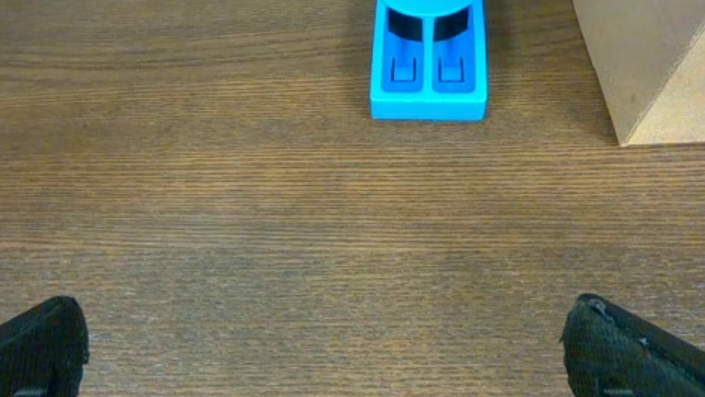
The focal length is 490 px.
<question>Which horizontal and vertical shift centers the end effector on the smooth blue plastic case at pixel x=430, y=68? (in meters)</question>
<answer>Right 0.047 metres, up 0.006 metres</answer>
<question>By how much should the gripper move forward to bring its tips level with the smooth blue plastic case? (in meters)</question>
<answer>About 0.147 metres</answer>
